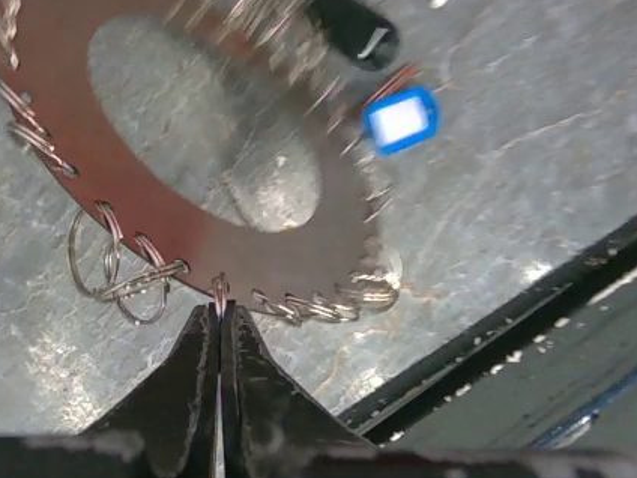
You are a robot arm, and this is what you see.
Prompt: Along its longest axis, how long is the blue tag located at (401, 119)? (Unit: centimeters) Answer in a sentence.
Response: The span of the blue tag located at (401, 119) along its longest direction is 3.4 cm.

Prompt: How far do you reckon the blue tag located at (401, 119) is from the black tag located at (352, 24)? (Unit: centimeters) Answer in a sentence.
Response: Taking depth into account, the blue tag located at (401, 119) and the black tag located at (352, 24) are 4.6 cm apart.

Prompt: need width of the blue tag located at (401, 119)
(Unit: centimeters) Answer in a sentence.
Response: The breadth of the blue tag located at (401, 119) is about 2.4 cm.

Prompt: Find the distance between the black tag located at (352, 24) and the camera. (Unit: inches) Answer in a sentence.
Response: The range from the camera to the black tag located at (352, 24) is 10.5 in.

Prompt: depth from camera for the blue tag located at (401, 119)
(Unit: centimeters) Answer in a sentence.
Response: Along the camera's viewing axis, the blue tag located at (401, 119) is 28.0 cm out.

